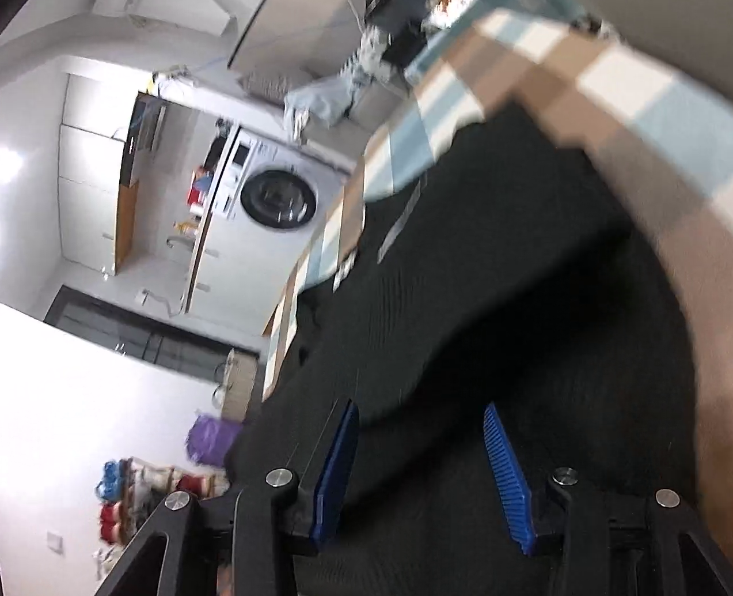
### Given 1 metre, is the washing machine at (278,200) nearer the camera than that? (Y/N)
N

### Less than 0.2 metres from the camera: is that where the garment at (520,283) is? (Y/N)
Y

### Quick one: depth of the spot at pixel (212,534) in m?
approx. 0.06 metres

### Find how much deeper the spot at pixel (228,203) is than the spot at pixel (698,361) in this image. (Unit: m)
approx. 2.40 metres

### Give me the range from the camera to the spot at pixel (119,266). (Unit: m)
approx. 3.10 metres

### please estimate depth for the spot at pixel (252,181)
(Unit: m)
approx. 2.30 metres

